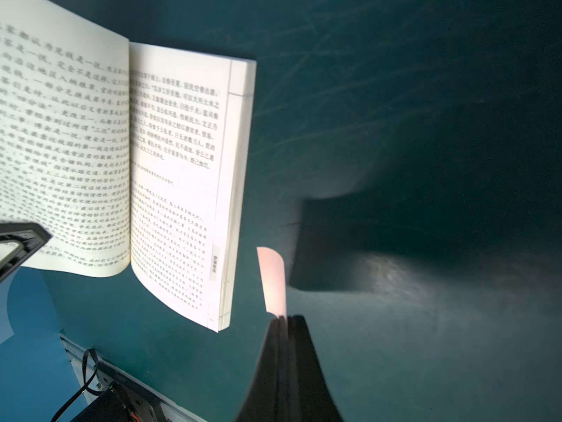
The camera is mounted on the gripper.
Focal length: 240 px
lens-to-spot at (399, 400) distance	13.2 cm
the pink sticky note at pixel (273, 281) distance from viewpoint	11.4 cm
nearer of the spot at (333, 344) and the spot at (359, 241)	the spot at (359, 241)
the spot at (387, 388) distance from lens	13.4 cm
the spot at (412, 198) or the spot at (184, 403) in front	the spot at (412, 198)
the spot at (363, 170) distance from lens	10.9 cm
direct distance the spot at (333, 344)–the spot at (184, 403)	23.1 cm
